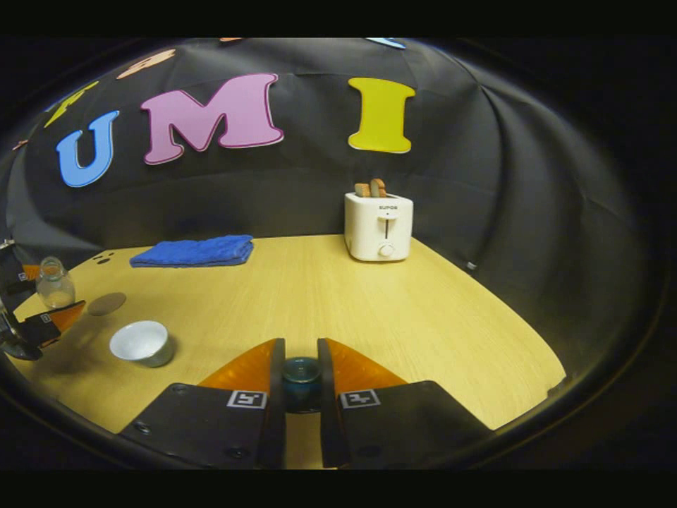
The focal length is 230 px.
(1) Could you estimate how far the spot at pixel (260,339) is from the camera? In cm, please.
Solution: about 26.0 cm
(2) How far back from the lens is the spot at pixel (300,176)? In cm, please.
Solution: about 55.2 cm
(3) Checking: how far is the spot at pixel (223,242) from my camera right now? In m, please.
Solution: about 0.537 m
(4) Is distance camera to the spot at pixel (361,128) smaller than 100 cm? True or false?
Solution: true
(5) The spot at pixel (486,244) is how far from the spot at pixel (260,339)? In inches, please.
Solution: about 33.0 in
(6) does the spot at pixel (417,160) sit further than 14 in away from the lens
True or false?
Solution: true
